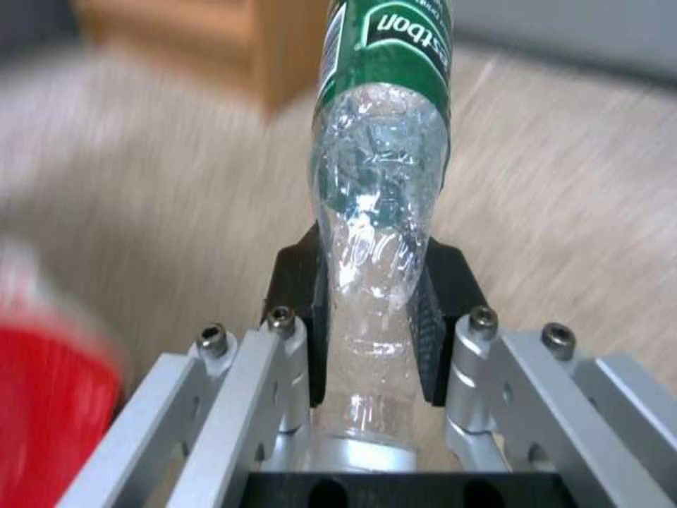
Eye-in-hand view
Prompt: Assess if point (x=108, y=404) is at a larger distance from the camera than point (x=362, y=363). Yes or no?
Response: yes

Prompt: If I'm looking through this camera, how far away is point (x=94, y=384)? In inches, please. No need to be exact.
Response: roughly 6 inches

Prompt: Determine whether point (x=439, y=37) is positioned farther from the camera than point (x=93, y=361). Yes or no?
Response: no

